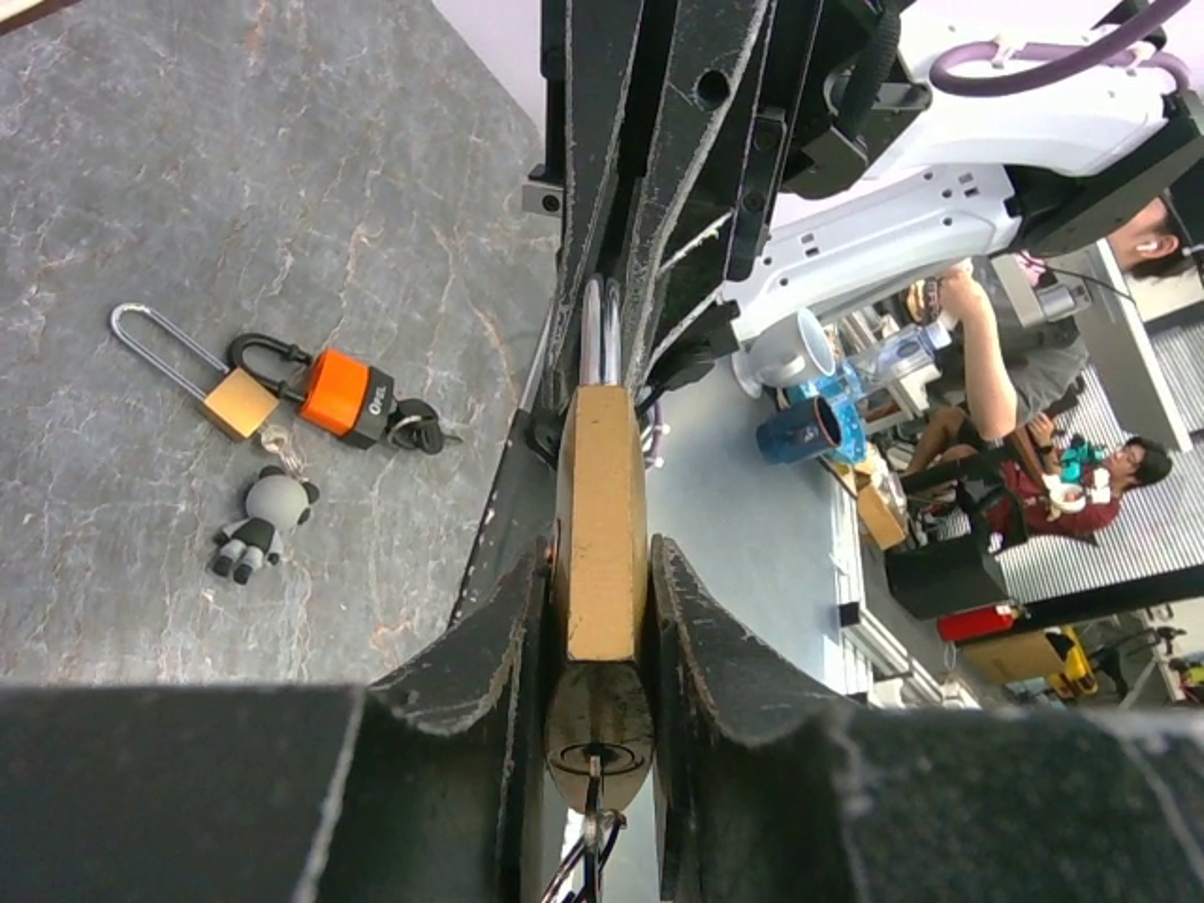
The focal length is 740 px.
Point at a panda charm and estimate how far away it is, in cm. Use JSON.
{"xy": [277, 503], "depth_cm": 34.3}
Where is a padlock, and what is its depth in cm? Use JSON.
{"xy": [239, 403], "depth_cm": 35.4}
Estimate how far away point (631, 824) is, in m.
0.477
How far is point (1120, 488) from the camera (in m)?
3.217
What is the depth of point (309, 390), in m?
0.385
